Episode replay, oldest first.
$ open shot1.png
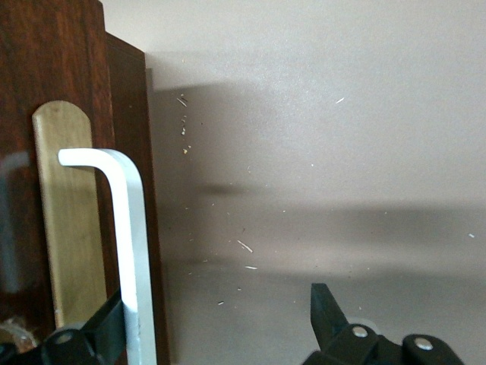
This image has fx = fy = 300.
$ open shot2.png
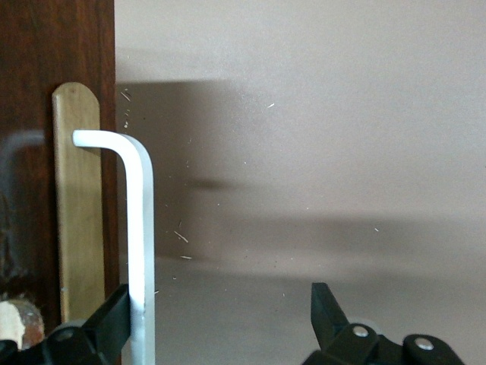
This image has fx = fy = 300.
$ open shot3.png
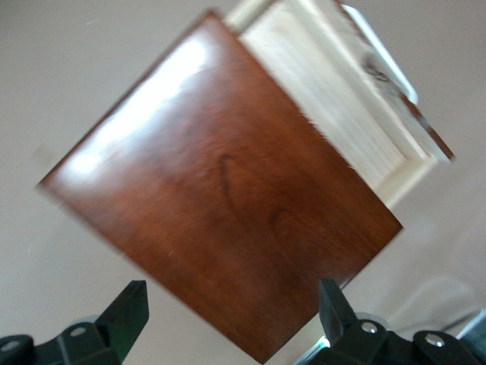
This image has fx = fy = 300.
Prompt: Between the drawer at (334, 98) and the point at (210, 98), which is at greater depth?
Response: drawer at (334, 98)

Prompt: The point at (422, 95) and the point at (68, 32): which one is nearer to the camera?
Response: point at (68, 32)

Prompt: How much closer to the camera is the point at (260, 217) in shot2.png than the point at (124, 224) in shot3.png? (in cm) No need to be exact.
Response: 5

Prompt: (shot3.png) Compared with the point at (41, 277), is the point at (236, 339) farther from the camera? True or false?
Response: False

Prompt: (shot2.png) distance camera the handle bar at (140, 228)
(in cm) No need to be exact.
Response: 13

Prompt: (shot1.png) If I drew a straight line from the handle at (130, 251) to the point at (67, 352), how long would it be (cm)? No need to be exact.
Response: 4

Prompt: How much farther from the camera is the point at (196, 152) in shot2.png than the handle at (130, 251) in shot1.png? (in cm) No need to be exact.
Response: 15

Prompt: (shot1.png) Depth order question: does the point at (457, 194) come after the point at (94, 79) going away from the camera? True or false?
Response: True

